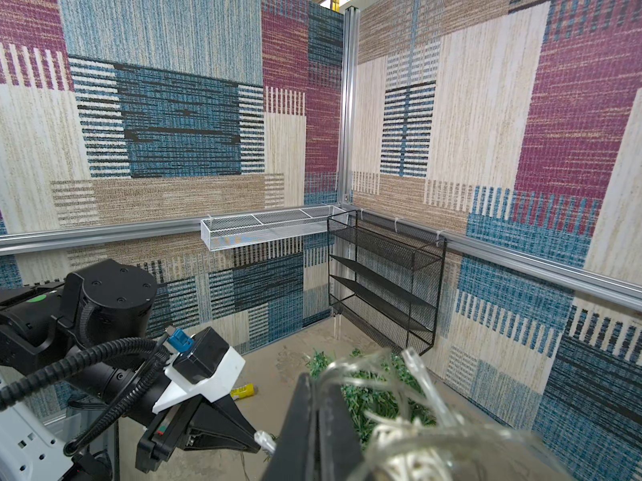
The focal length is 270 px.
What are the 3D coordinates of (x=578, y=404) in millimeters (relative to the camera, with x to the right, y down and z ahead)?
(513, 305, 551)

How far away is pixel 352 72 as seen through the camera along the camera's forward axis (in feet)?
2.77

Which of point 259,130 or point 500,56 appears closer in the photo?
point 500,56

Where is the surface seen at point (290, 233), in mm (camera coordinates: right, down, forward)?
(-88, -19, 768)

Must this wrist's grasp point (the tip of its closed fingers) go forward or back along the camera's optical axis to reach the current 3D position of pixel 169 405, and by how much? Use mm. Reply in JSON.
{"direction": "forward", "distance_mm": 152}

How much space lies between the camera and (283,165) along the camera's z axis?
2.677 ft

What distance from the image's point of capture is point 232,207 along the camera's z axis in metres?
0.76

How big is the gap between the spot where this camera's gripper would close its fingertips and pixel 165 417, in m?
0.23

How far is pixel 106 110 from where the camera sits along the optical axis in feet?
1.77

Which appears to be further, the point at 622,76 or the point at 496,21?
the point at 496,21

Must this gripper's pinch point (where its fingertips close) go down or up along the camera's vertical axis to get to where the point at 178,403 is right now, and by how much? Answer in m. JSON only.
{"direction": "down", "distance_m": 0.091}

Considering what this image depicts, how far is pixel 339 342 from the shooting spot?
2.931 feet

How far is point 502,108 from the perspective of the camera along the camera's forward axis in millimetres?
549

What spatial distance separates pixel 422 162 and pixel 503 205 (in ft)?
0.71

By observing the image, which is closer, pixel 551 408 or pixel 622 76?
pixel 622 76

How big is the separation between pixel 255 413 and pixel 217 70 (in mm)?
771

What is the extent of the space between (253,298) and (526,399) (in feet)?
2.44

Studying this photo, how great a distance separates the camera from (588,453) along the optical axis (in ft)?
1.80

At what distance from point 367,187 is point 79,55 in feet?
2.43

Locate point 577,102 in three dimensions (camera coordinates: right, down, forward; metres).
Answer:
(0.433, -0.218, 0.463)

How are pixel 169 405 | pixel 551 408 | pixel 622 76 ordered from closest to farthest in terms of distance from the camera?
pixel 169 405 < pixel 622 76 < pixel 551 408

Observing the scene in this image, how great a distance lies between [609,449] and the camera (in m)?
0.52

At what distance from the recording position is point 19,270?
20.69 inches

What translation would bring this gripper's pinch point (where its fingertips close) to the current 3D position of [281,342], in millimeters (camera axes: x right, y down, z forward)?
(-129, 257, 779)

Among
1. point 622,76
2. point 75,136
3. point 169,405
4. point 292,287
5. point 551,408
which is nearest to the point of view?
point 169,405

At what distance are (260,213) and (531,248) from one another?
0.65 meters

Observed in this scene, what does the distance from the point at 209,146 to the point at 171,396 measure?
0.58 meters
